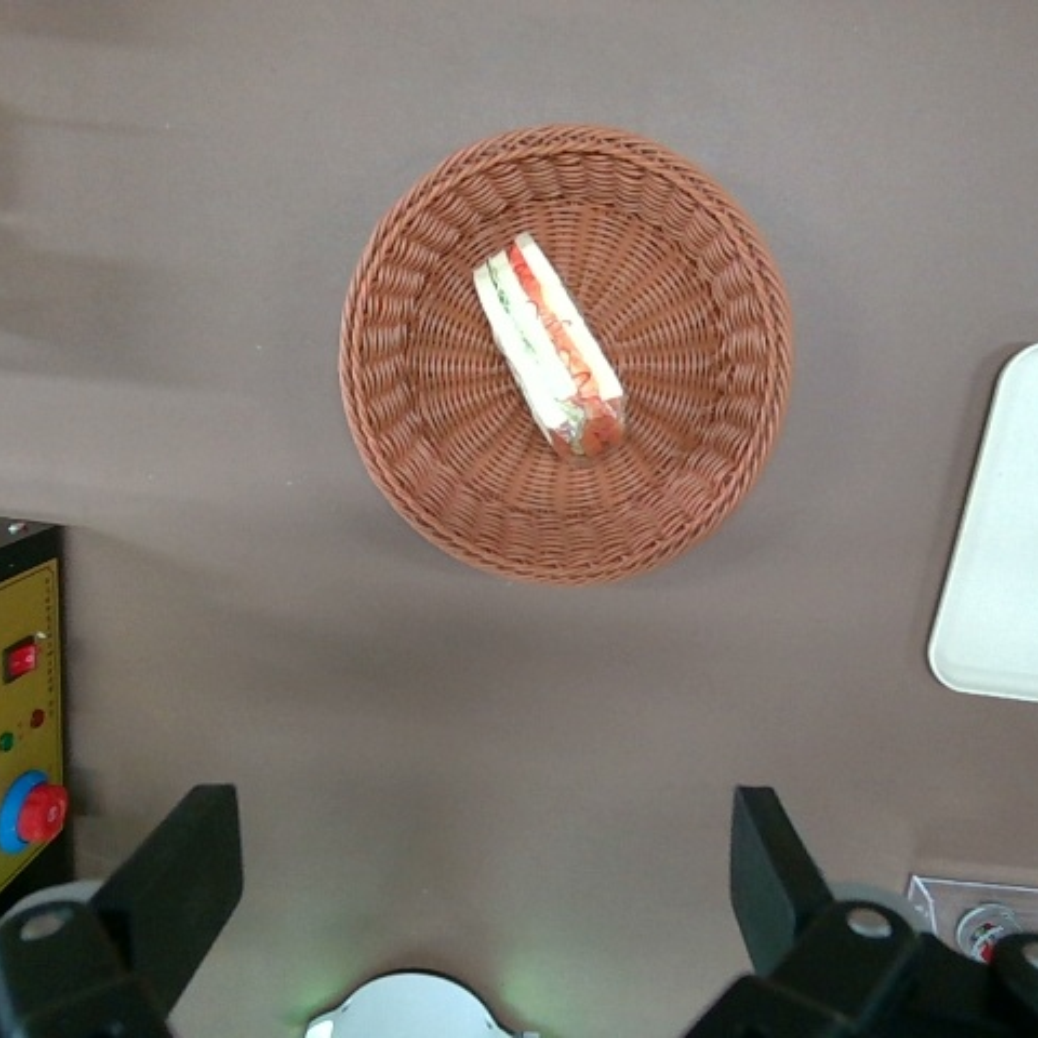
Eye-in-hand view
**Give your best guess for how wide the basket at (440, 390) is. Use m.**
Approx. 0.292 m

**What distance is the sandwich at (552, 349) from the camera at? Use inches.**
Approx. 19.5 in

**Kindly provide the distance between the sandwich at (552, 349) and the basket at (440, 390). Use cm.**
Approx. 12.6 cm

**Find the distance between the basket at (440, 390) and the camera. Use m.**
Approx. 0.592 m

